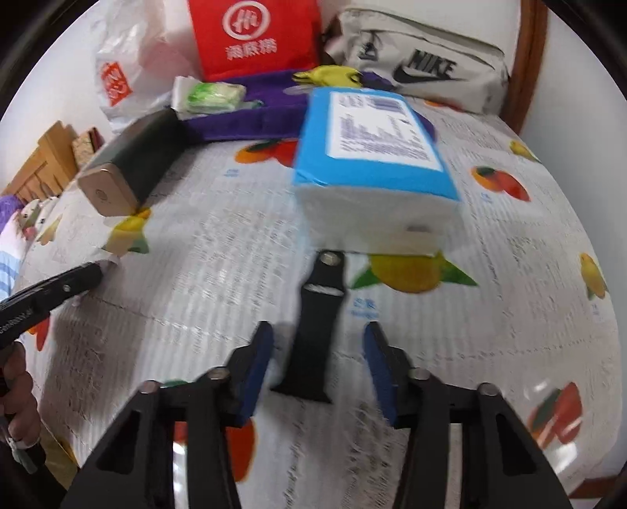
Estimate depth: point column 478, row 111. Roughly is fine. 32 centimetres
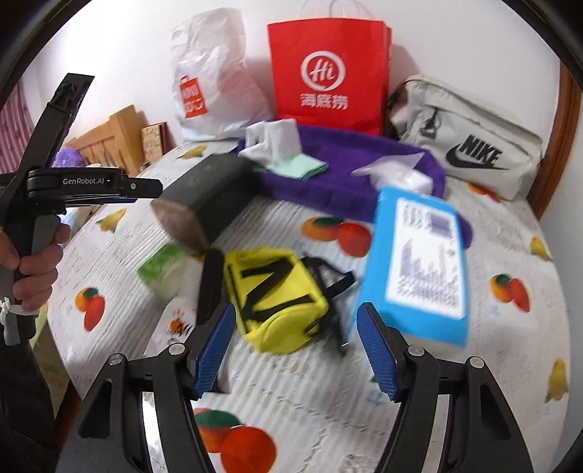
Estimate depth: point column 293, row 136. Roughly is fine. 34 centimetres
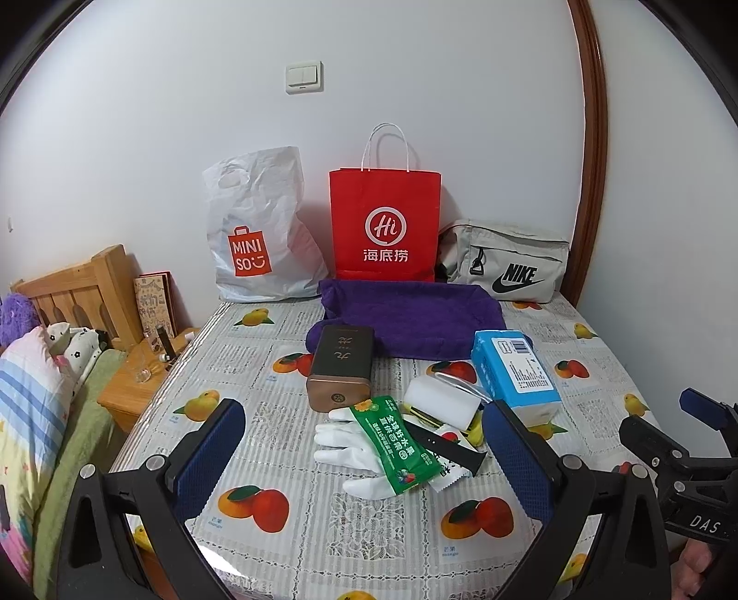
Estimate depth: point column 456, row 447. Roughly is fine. 28 centimetres
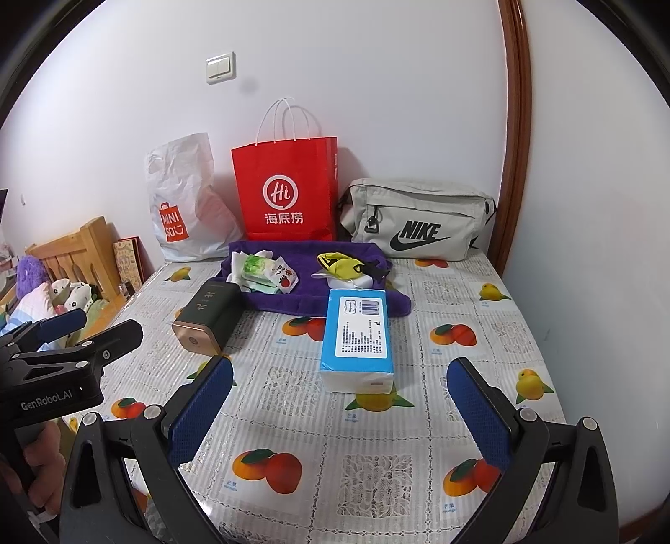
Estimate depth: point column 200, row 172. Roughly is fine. 48 centimetres
